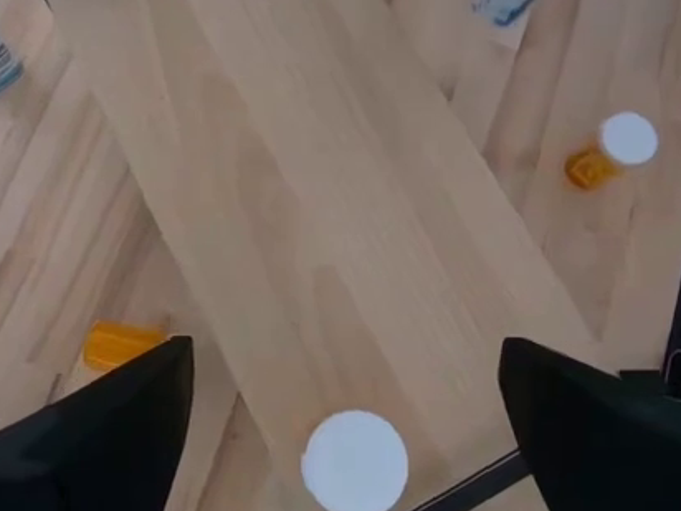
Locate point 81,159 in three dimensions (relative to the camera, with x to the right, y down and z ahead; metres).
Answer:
(-0.232, -0.086, 0.466)

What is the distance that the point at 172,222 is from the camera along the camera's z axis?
12.29 inches

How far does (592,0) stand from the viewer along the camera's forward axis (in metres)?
0.550

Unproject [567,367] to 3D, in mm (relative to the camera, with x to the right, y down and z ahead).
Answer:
(38, 19, 92)

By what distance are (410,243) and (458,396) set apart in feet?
0.301

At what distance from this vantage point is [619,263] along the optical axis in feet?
1.609

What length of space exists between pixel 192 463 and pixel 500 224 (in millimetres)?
297

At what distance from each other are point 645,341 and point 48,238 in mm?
525

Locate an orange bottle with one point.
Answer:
(123, 346)

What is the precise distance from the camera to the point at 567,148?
20.12 inches

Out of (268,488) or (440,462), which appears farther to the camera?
(268,488)

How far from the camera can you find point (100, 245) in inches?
17.69

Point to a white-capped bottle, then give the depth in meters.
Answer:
(352,460), 0.228 meters

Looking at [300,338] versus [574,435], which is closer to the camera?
[574,435]

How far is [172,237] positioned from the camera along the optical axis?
310mm

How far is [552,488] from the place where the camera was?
3.57 inches

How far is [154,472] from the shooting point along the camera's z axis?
8.2 centimetres

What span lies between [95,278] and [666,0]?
611 mm

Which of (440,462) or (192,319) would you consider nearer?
(440,462)
